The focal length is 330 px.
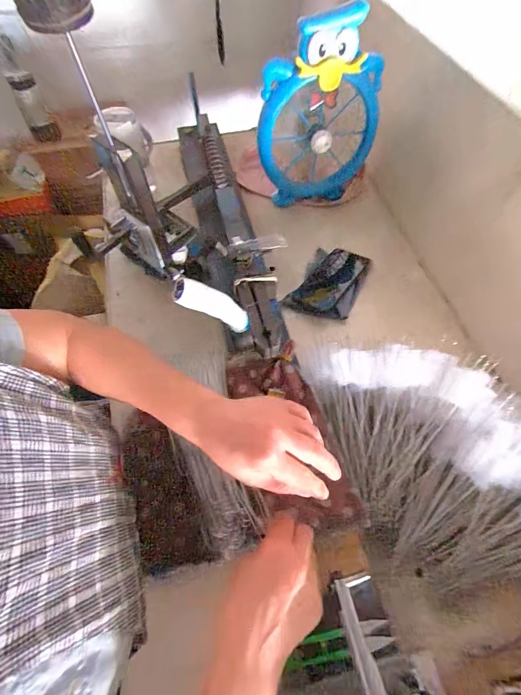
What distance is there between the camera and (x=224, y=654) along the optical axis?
0.250m

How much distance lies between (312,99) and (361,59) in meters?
0.092

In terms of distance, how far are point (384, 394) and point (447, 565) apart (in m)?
0.209

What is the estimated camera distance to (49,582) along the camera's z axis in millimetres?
224

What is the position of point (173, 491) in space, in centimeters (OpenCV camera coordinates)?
(-11.2, 18.4, 42.2)

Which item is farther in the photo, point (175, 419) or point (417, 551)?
point (417, 551)

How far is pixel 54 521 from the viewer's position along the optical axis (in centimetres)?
24.3

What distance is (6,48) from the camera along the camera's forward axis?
2.976 feet

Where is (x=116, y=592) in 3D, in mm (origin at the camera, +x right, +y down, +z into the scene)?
(-117, 199, 267)

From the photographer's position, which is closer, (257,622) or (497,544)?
(257,622)

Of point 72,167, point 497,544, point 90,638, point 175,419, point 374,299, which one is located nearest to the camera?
point 90,638

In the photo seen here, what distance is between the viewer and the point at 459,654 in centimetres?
37.7

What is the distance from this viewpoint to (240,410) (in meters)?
0.306

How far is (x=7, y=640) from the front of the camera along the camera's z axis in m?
0.190

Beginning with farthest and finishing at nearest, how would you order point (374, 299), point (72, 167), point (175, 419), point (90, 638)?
point (72, 167) > point (374, 299) > point (175, 419) > point (90, 638)

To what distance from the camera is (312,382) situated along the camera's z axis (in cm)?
45.4

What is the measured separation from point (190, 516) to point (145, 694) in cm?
19.6

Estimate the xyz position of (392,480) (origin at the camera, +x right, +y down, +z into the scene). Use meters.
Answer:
(0.166, 0.167, 0.413)

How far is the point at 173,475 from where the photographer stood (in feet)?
1.405

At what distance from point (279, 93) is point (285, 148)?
0.109 metres

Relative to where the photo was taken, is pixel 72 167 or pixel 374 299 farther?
pixel 72 167

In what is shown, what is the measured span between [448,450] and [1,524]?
42.6 cm

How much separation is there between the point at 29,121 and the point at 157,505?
1214 millimetres
